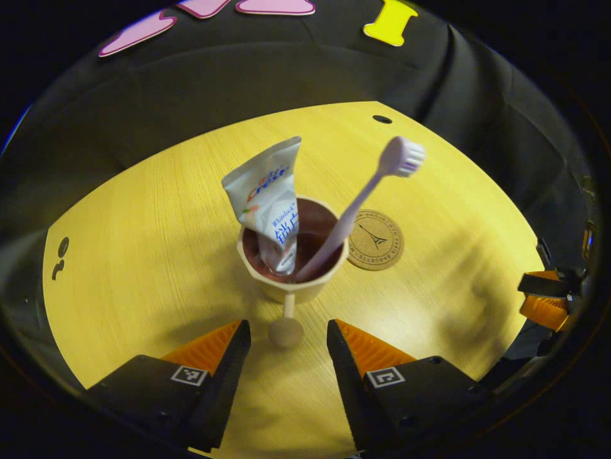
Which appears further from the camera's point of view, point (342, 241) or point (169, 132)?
point (169, 132)

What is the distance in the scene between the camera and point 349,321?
202 mm

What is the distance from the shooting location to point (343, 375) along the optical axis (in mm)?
82

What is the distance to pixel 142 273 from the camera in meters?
0.209

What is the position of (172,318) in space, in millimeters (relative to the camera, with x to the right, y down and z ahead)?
(-158, 121, 185)

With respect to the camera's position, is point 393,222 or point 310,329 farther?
point 393,222

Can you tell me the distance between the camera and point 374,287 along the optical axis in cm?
22.5

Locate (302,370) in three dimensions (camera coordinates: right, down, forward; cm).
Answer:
(0.0, 17.0, 17.0)

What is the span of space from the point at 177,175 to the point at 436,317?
482 mm

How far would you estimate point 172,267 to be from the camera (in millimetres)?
219

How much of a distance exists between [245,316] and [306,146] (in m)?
0.335

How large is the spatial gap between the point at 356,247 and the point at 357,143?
0.867 feet

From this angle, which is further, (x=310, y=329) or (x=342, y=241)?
(x=310, y=329)

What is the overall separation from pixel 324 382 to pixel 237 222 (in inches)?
9.81

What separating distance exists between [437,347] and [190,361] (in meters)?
0.279

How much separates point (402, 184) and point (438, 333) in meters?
0.273

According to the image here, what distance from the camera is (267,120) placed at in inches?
15.96

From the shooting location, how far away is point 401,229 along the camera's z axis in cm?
26.9

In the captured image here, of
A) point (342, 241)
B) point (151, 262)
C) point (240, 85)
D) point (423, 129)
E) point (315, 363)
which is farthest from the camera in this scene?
point (423, 129)

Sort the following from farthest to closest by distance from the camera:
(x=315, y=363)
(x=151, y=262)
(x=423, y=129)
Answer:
(x=423, y=129) > (x=151, y=262) > (x=315, y=363)

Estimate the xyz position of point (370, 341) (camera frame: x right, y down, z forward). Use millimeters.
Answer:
(43, 80, 107)

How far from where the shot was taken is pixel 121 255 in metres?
0.216

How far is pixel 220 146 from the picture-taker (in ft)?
1.147
